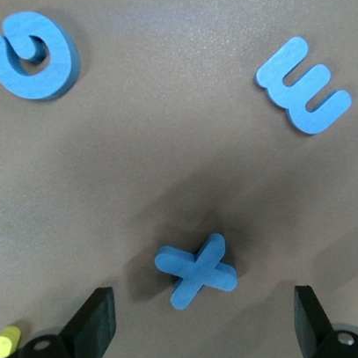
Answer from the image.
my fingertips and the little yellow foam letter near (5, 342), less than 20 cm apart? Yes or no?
Yes
